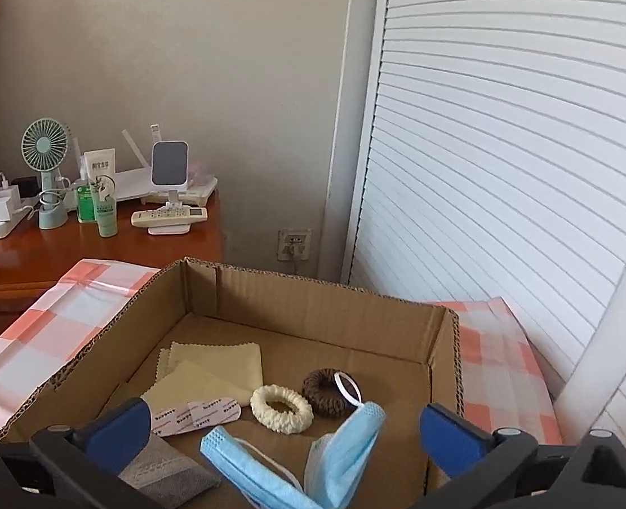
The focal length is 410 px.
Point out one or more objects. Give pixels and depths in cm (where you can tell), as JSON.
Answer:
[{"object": "cardboard box", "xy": [442, 349]}, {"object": "blue face mask", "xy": [346, 462], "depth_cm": 20.9}]

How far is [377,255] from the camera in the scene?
2.996ft

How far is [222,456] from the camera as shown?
208mm

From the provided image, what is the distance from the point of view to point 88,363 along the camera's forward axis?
25.4 centimetres

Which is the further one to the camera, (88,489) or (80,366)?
(80,366)

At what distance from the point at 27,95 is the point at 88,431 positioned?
3.179 feet

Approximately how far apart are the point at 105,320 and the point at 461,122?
54.5cm

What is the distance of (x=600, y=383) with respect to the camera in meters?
0.295

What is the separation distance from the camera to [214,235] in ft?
2.338

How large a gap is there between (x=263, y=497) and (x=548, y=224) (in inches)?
15.96

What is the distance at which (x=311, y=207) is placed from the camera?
3.475 feet

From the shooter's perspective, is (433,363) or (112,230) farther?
(112,230)

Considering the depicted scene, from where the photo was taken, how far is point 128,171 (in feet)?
2.758

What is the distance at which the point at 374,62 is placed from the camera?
0.861 m

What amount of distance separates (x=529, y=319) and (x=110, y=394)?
449mm

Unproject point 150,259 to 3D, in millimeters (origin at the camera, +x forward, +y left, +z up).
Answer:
(620, 252, -4)

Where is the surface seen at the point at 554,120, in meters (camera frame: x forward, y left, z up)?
(0.397, -0.269, 0.156)
